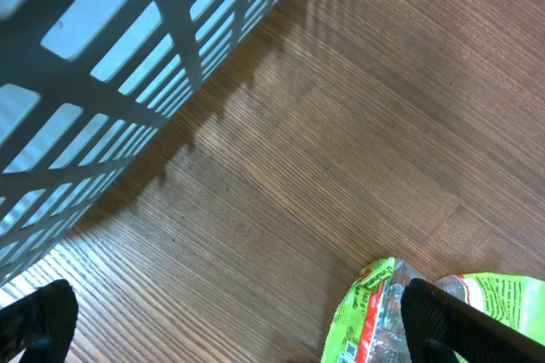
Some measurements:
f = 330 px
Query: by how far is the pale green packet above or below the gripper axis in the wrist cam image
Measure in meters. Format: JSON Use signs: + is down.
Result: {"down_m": 0.130}
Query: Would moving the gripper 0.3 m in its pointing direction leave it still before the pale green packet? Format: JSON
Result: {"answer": false}
